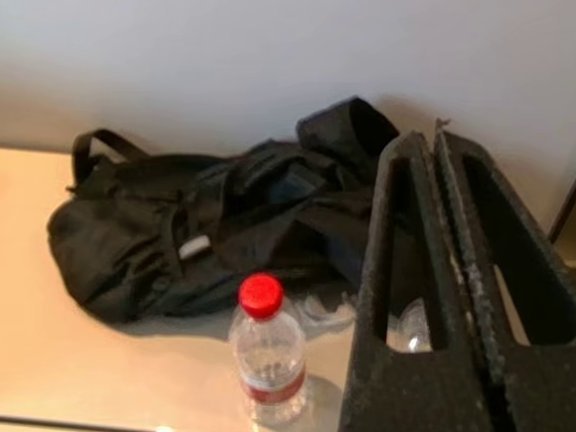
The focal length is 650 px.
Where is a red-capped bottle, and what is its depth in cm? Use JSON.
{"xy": [268, 340], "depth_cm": 53.6}
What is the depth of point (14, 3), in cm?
69.6
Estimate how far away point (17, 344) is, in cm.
69.5
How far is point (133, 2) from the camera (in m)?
0.681
